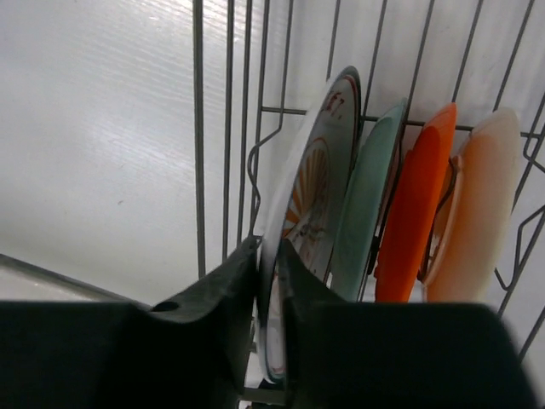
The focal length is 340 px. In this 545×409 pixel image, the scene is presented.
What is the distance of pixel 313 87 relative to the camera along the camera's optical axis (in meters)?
0.253

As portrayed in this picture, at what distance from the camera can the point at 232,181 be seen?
290 mm

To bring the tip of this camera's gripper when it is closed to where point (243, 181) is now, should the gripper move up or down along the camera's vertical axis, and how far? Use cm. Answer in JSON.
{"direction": "up", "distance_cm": 3.6}

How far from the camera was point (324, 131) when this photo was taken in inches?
7.57

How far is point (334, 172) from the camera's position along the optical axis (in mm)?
217

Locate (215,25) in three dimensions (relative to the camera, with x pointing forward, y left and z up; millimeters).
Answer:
(241, 47, 129)

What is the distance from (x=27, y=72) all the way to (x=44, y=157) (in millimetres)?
71

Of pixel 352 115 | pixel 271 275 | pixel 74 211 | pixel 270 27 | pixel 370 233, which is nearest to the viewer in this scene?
pixel 271 275

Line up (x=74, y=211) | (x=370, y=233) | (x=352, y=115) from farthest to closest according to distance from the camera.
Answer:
1. (x=74, y=211)
2. (x=352, y=115)
3. (x=370, y=233)

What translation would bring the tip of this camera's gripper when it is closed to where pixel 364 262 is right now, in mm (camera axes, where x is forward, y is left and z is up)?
(12, -47, -10)

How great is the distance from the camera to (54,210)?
313 mm

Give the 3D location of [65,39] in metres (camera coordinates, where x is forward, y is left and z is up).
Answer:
(0.251, 0.163, 0.124)

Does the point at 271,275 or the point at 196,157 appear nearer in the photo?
the point at 271,275

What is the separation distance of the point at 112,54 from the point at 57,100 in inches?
2.54

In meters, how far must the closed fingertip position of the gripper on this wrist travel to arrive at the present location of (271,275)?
0.024

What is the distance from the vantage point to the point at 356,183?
0.176 meters

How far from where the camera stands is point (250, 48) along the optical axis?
246 mm

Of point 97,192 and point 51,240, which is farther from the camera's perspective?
point 51,240

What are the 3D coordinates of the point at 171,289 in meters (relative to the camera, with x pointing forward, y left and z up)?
(0.344, 0.112, -0.090)

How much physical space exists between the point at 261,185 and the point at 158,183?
0.092m

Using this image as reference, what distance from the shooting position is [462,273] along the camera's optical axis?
16.4 centimetres

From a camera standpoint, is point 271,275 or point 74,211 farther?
point 74,211

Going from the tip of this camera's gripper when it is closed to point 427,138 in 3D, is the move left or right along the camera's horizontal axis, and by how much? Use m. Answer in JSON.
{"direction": "right", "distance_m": 0.084}

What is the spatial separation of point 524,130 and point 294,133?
0.178 metres

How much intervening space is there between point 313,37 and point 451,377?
0.249 metres

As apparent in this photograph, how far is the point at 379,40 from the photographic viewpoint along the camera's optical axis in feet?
0.773

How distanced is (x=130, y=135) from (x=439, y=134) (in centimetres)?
23.5
